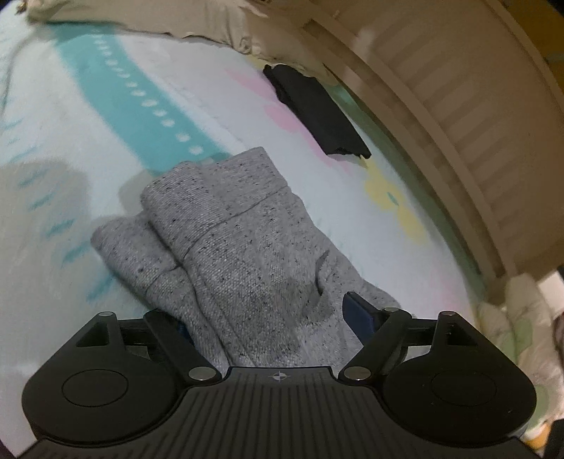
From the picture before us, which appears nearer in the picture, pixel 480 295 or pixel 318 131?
pixel 318 131

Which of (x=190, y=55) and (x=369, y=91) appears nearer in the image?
(x=190, y=55)

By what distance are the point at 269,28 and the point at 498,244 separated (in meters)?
1.39

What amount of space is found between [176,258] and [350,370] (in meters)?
0.10

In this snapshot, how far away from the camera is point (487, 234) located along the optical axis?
1.03 meters

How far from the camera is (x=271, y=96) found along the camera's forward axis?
16.80 inches

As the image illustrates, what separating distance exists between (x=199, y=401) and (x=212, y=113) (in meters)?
0.27

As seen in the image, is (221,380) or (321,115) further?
(321,115)

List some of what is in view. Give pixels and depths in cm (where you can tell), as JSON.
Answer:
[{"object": "beige slatted headboard", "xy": [458, 123], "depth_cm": 92.0}, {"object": "grey speckled pants", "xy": [243, 243]}, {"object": "patterned bed sheet", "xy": [105, 148]}, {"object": "folded black garment", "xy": [317, 109], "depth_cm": 45.9}]

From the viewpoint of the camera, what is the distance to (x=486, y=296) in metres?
1.02

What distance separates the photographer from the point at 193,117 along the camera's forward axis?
229 mm

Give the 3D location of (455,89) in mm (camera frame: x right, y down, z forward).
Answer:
(820, -695, 859)

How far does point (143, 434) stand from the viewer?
0.04 meters

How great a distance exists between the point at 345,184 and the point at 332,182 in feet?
0.17

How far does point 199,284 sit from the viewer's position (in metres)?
0.12

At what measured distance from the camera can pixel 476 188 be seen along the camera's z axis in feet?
3.15

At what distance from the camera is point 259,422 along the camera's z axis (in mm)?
46

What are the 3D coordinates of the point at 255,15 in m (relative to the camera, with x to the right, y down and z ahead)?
(-0.061, -0.583, 0.492)
